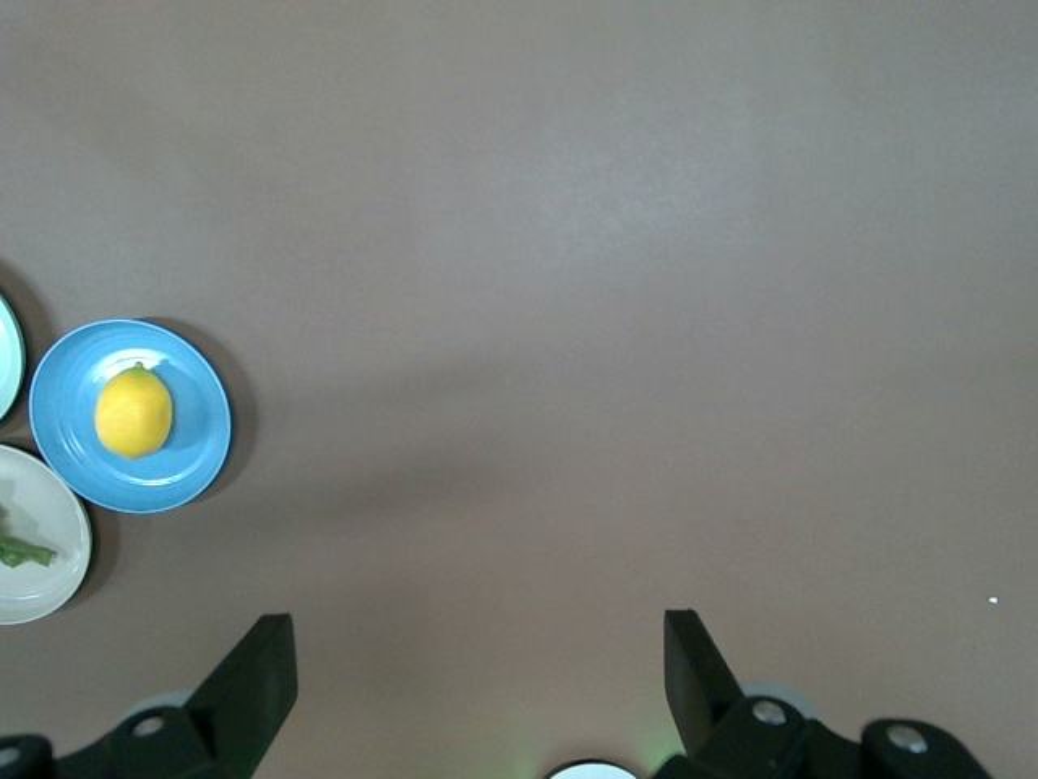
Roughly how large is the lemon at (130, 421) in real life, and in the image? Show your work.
Physical size ≈ 8.3 cm
Endpoints: (115, 453), (154, 375)
Size in the image = √((154 - 115)² + (453 - 375)²) = 87 px
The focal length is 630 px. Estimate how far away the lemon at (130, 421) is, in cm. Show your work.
Depth = focal length × physical size / size in the image = 630 × 8.3 / 87 = 60.1 cm
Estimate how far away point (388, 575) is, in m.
0.694
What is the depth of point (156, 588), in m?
0.700
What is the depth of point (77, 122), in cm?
60.4
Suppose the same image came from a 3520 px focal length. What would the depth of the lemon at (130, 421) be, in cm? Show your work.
Depth = focal length × physical size / size in the image = 3520 × 8.3 / 87 = 335.8 cm
